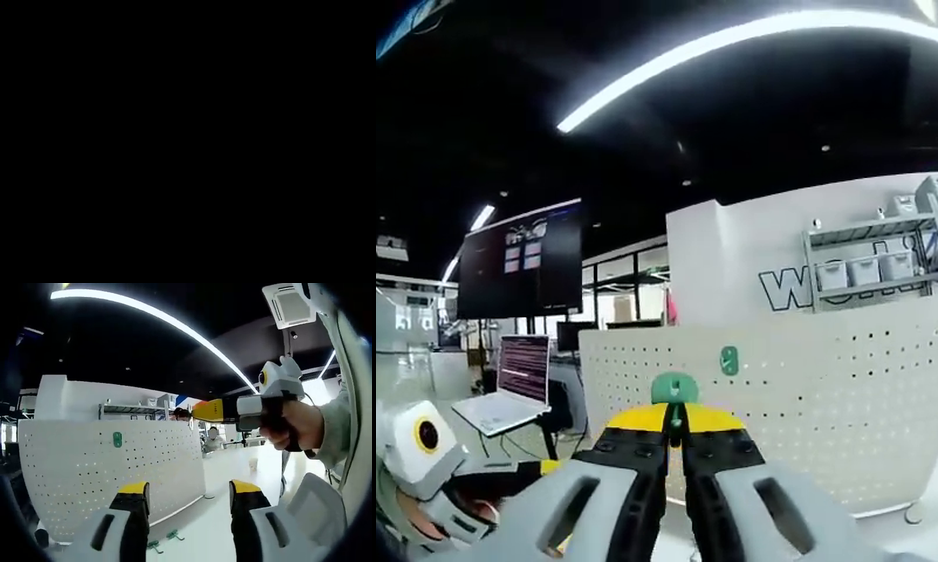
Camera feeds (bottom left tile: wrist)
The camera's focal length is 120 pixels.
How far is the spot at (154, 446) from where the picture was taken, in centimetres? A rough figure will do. 39 centimetres
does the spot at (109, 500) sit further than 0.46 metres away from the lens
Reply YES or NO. NO
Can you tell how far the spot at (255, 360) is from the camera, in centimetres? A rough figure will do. 287 centimetres
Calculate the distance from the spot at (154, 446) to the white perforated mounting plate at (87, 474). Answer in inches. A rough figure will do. 9 inches
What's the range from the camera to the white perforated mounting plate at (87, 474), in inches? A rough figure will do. 9 inches
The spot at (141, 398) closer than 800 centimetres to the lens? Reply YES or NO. YES
